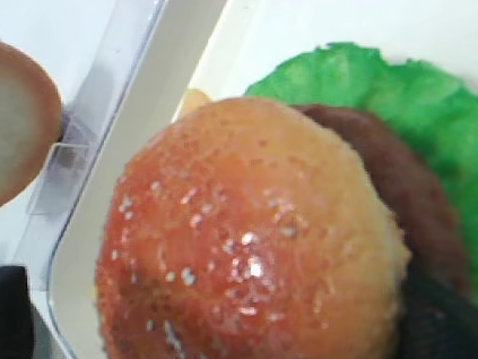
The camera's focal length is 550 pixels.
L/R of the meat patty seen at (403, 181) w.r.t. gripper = right
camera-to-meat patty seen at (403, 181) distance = 13.2 cm
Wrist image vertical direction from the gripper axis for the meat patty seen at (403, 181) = up
